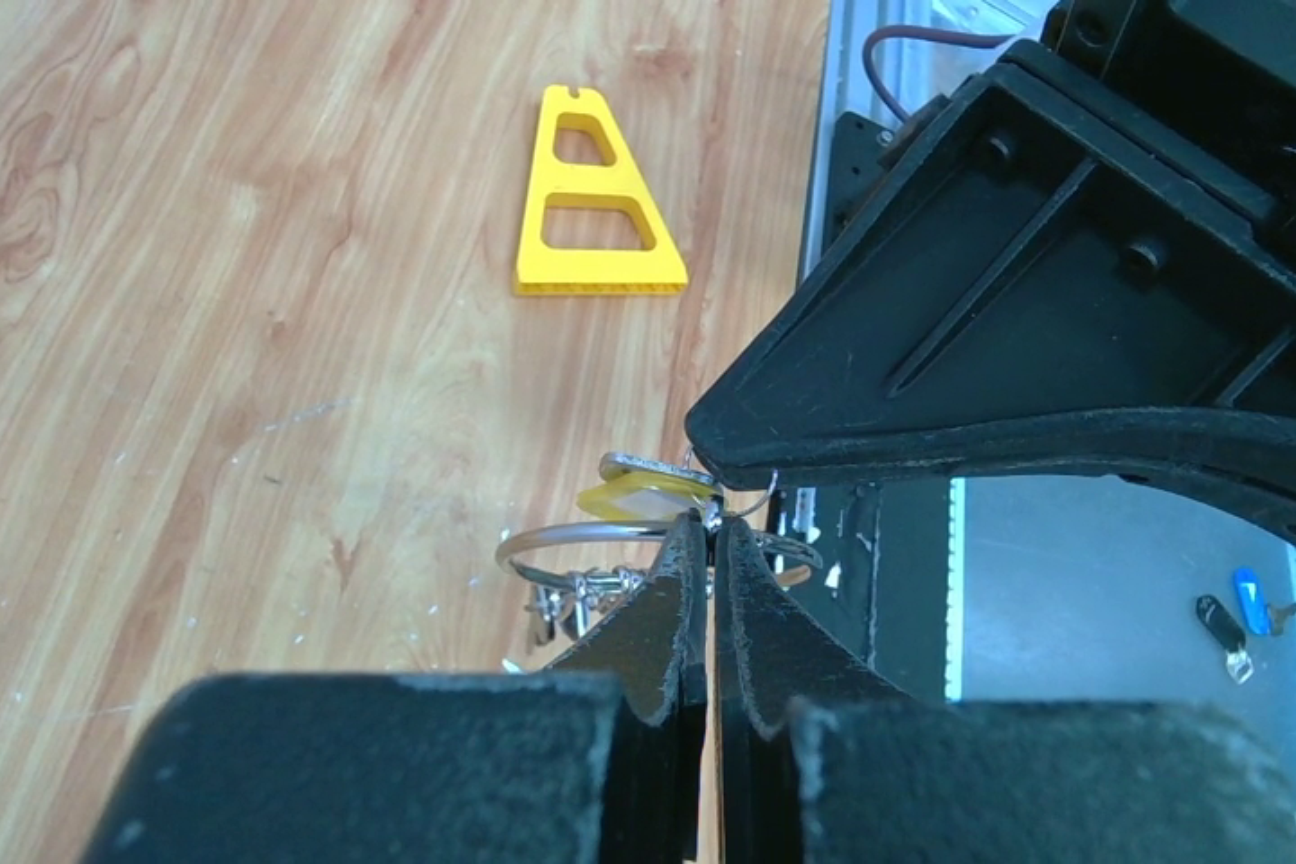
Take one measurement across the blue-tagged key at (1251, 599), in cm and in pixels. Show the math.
Physical size ≈ 5.1 cm
Edges: (1240, 567), (1263, 634)
Apparent size = √((1263 − 1240)² + (634 − 567)²) = 71 px
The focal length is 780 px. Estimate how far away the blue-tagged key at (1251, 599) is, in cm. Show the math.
Distance = focal length × physical size / apparent size = 780 × 5.1 / 71 = 56.0 cm
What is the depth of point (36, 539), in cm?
29.9
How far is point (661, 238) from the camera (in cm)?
44.1
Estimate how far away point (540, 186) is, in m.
0.422
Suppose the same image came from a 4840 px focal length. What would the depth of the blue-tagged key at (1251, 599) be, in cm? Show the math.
Distance = focal length × physical size / apparent size = 4840 × 5.1 / 71 = 347.7 cm
